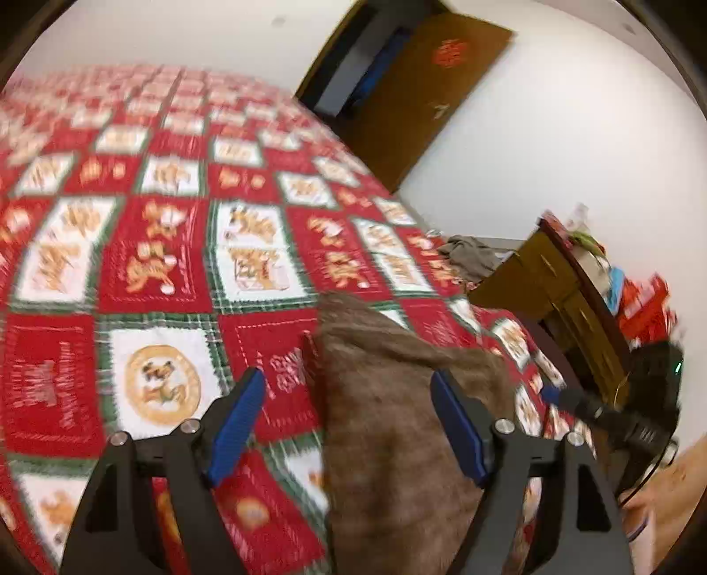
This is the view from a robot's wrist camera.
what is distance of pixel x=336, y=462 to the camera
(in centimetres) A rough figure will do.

Looks like 16 cm.

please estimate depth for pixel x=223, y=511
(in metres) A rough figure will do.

Pixel x=223, y=511 sits about 0.11 m away.

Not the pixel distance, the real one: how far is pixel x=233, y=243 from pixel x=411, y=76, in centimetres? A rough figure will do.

Roughly 289 cm in a straight line.

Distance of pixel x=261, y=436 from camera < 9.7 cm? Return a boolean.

false

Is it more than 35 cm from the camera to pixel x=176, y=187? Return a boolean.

false

